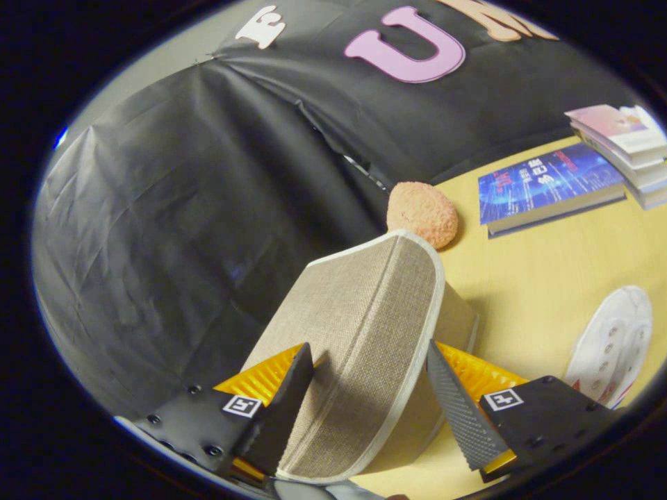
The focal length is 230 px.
(1) What's the extra depth of the surface at column 403, row 160 beyond the surface at column 397, row 212? [inches] Leave out the unit.
Solution: 10.4
(2) Estimate how far from the lens the surface at column 312, row 244 is. [inches] Leave out the unit.
Solution: 27.4
(3) Distance between the surface at column 397, row 212 and the surface at column 264, row 230 please
[inches] Leave out the unit.
Solution: 15.2
(4) Can you measure the surface at column 312, row 244 to the surface at column 244, row 109? [inches] Leave out the unit.
Solution: 26.0
(5) From this vantage point, how far off is the surface at column 264, row 230? [inches] Leave out the unit.
Solution: 25.0
(6) Please determine whether the surface at column 244, row 109 is closer to the camera than the surface at column 471, row 192. True or false?
Solution: false
(7) I want to know how far the surface at column 403, row 160 is from the surface at column 471, row 192. [inches] Leave out the unit.
Solution: 13.1
